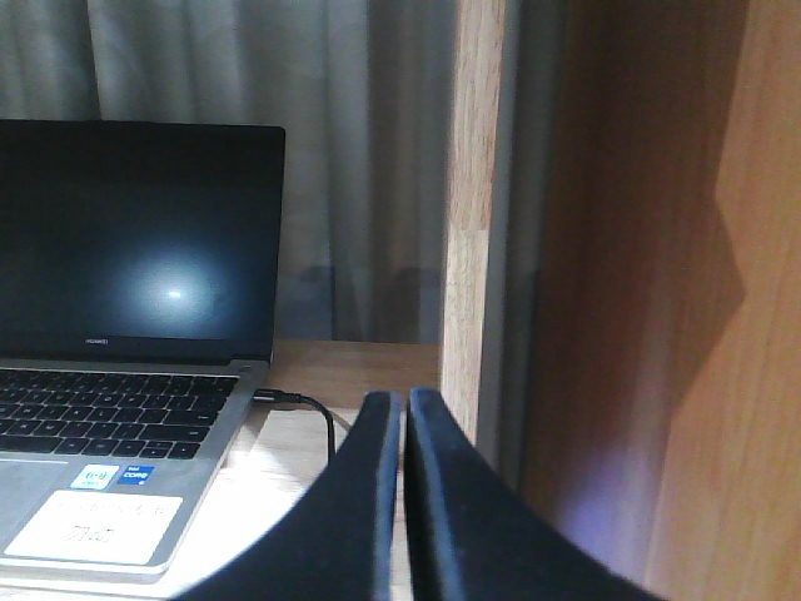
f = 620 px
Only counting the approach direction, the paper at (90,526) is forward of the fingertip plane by 18.2 centimetres.
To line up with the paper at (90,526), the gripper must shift left.
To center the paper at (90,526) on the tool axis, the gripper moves 17.3 centimetres left and 18.8 centimetres down.
